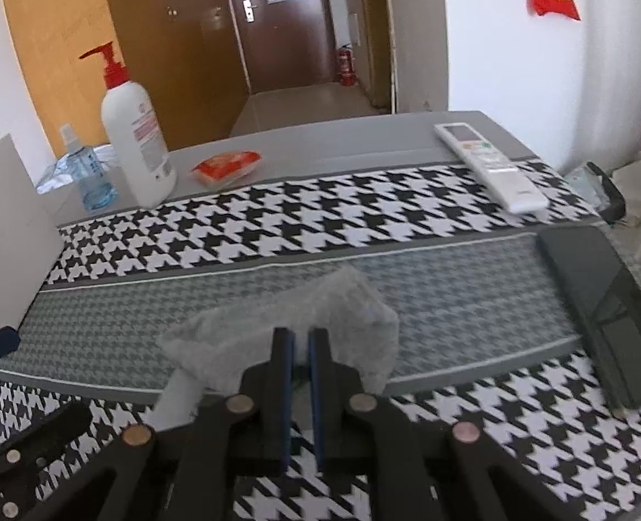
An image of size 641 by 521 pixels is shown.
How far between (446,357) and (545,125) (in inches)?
59.98

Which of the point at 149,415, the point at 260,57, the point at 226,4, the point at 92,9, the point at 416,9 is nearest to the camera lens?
the point at 149,415

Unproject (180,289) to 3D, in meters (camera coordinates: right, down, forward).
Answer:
(-0.111, 0.023, 0.251)

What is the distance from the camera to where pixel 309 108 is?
9.168 feet

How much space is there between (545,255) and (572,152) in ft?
5.230

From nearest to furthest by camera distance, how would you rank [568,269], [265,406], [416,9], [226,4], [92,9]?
[265,406], [568,269], [92,9], [416,9], [226,4]

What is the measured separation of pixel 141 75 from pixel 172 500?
5.311 feet

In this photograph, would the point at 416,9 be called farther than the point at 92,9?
Yes

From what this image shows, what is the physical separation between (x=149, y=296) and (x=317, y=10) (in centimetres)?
372.1

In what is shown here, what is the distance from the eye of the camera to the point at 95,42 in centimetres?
93.6

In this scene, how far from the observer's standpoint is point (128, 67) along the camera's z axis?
1063mm

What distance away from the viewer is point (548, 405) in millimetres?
146

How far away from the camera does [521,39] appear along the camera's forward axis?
929 millimetres

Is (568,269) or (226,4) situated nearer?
(568,269)

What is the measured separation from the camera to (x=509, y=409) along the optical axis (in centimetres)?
15.1

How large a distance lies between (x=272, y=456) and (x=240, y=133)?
9.080 ft

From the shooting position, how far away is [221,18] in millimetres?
2416

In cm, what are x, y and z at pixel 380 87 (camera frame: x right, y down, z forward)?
(51.1, -140.4, 246.1)

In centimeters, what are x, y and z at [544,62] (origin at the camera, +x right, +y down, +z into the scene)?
(94.8, -80.0, 97.9)

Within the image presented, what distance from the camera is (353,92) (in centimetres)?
303.1

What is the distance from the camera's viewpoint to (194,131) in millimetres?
1818

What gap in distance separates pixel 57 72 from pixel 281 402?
67.25 inches

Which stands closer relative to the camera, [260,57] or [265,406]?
[265,406]
